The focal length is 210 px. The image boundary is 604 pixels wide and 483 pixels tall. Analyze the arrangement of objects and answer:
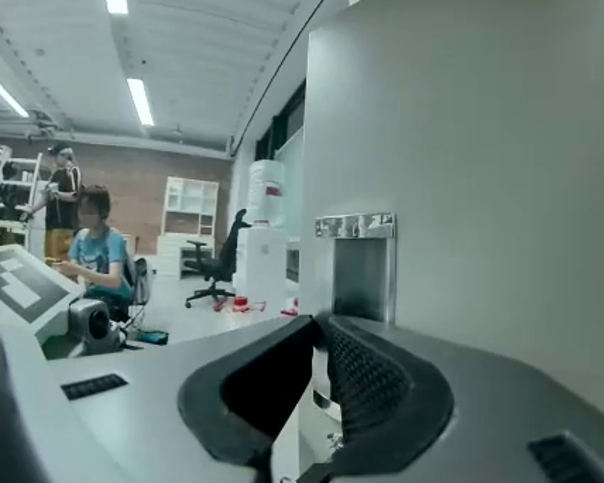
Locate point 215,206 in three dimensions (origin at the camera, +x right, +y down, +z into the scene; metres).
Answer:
(-1.779, -0.673, 4.194)

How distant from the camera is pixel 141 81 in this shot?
179.5 cm

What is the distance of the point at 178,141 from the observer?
372.9 cm

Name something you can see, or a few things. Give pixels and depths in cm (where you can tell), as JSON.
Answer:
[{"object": "recessed metal handle", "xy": [357, 261]}, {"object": "office chair", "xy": [213, 261], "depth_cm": 240.5}]

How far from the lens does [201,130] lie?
12.036ft

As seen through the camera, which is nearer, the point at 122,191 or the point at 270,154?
the point at 270,154

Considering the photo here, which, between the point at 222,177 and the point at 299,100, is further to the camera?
the point at 222,177

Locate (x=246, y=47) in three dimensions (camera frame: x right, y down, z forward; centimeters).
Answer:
(-67.8, -213.5, 179.0)

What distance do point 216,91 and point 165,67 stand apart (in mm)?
791

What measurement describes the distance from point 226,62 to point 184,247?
10.479ft

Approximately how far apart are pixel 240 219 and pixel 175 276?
2519 millimetres

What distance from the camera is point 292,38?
1.497 meters

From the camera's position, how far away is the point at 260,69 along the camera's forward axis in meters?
2.161

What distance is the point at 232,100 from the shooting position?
2.807m

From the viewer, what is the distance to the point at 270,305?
140.9 centimetres

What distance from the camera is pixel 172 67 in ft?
6.508

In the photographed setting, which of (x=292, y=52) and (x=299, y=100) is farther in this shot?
(x=299, y=100)

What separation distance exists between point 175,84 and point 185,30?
39.42 inches
